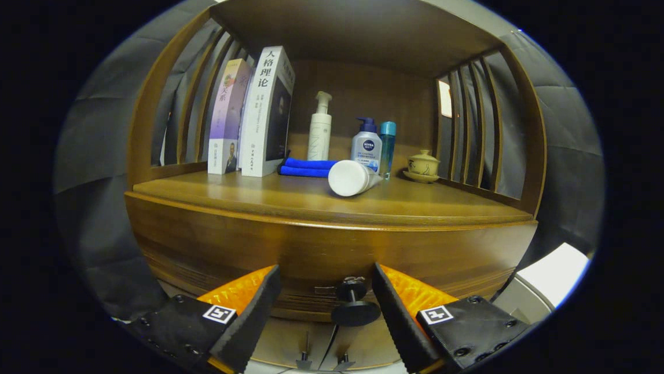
I want the depth gap: how far behind the counter located at column 419, row 204 is the saucer located at column 421, row 178 in inches? Answer: approx. 7.6 inches
how far away is the surface at column 267, row 169 from the camera in this shot
Use inches. Answer: approx. 11.6 inches
Of the surface at column 345, row 97 and the surface at column 358, row 223, which lies nearer to the camera? Answer: the surface at column 358, row 223
